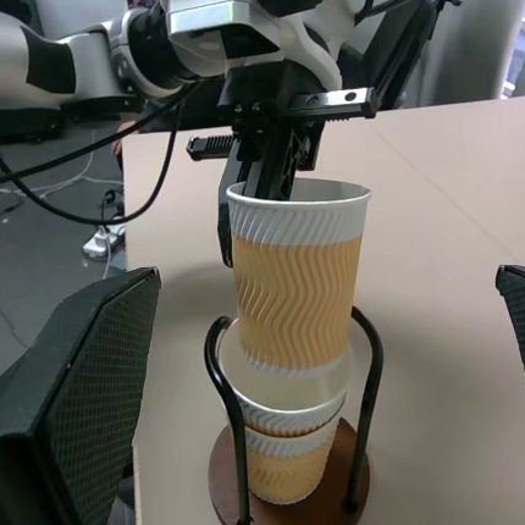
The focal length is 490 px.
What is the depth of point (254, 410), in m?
0.224
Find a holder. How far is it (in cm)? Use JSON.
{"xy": [353, 503], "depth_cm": 27.8}
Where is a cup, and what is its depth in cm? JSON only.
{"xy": [297, 247], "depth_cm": 19.3}
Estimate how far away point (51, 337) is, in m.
0.069
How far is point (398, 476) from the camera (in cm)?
30.6
